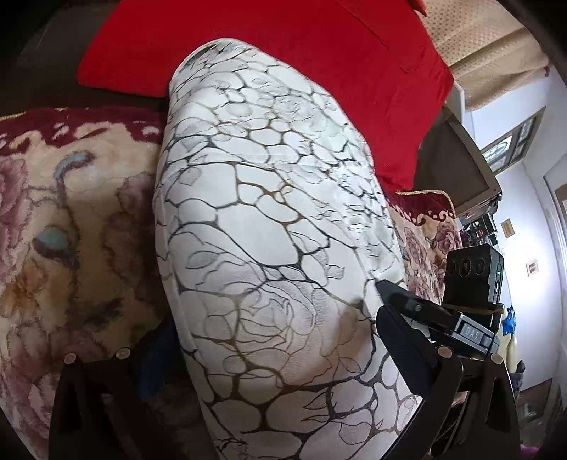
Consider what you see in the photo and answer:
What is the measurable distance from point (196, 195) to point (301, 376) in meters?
0.102

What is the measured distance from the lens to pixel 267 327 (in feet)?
0.299

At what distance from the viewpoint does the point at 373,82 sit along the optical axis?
13.30 inches

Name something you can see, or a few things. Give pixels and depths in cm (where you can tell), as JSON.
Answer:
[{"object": "red cushion", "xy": [319, 71], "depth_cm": 28.3}, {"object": "flowered blanket", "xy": [71, 219]}, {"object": "garment", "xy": [269, 255], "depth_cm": 10.9}]

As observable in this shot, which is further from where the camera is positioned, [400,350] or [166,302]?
[166,302]

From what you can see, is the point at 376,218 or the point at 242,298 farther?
the point at 376,218

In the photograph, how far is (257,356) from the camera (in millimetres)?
84

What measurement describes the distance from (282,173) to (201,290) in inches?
3.42

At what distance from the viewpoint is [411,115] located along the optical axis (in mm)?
446

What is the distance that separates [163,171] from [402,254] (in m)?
0.423

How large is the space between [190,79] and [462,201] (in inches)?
43.02

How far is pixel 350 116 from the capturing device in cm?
36.7

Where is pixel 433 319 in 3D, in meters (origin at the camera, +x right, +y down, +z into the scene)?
(0.112, 0.057, 0.127)

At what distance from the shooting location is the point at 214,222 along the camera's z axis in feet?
0.329

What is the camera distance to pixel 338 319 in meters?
0.110

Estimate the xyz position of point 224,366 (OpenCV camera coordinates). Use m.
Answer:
(-0.026, 0.054, 0.081)

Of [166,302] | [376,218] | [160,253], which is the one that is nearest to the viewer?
[160,253]

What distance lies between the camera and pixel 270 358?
8.6cm
